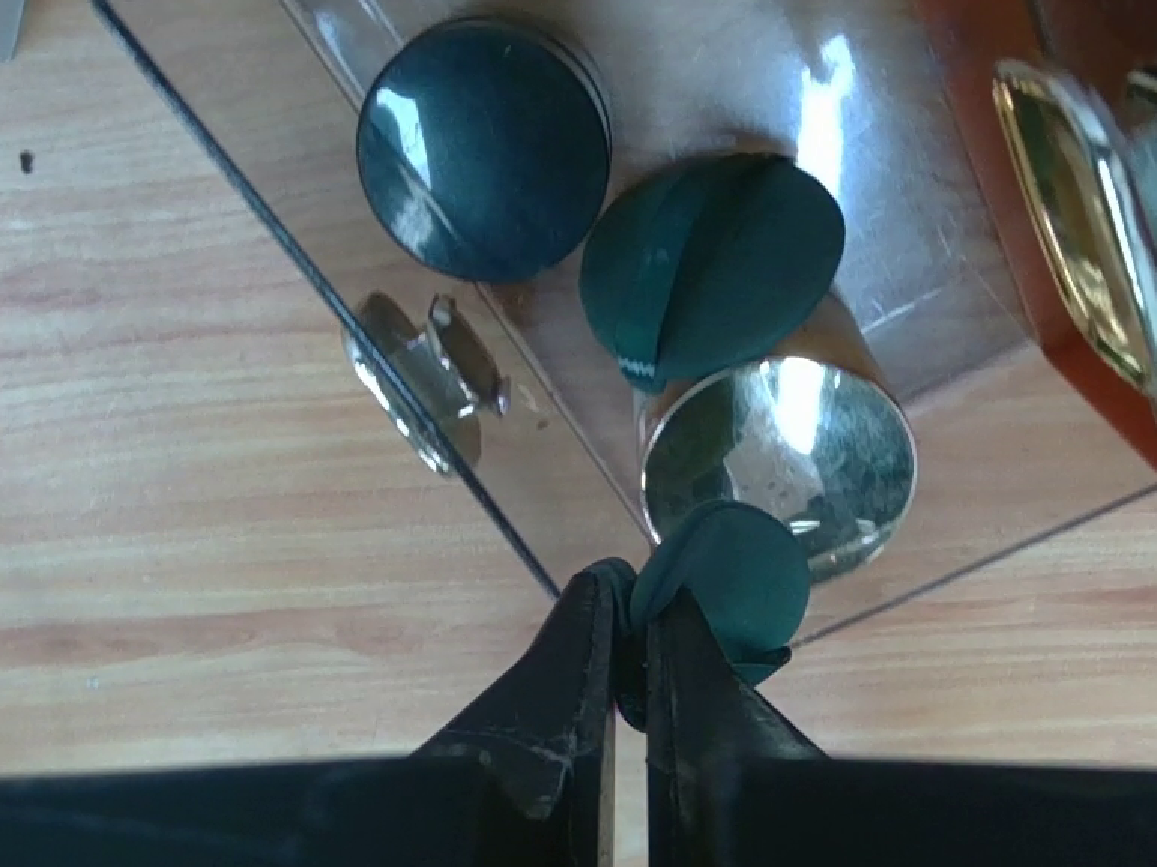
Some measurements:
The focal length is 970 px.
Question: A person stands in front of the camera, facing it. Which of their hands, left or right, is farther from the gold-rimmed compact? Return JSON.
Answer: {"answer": "right"}

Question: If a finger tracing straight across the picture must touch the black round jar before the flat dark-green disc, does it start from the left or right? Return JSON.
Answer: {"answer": "left"}

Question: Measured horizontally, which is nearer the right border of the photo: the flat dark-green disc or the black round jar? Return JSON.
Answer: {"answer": "the flat dark-green disc"}

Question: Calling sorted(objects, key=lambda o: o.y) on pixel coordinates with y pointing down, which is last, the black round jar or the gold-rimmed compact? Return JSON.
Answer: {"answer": "the gold-rimmed compact"}

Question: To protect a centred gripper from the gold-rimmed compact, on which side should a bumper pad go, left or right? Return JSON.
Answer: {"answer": "right"}

